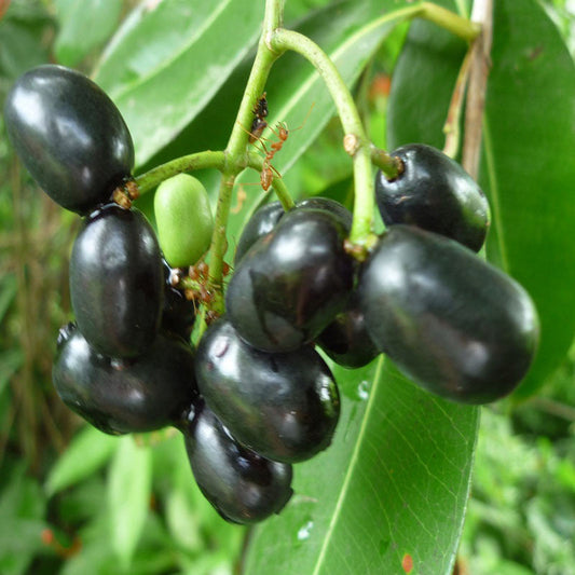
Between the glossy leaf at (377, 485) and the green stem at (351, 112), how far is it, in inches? 2.8 in.
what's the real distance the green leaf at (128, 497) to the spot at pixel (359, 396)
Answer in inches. 7.4 in.
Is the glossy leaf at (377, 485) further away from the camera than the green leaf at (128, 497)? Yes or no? No.
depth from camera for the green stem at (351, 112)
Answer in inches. 4.9 in.
